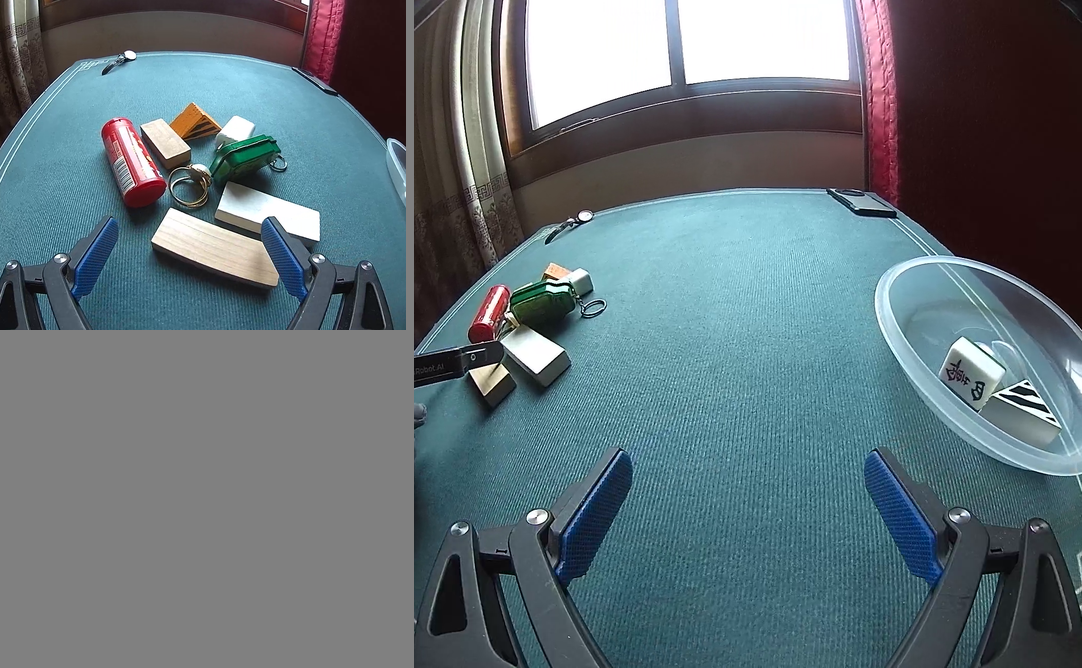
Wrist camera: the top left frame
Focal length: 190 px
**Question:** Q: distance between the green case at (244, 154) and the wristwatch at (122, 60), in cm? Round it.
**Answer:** 37 centimetres.

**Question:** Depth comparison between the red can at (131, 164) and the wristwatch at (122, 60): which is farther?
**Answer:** The wristwatch.

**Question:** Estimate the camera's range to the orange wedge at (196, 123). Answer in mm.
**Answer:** 194 millimetres.

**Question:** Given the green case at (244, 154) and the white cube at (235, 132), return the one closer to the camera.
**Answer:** The green case.

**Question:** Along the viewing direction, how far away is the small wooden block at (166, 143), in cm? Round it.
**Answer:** 18 centimetres.

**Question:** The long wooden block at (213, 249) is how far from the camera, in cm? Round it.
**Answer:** 12 centimetres.

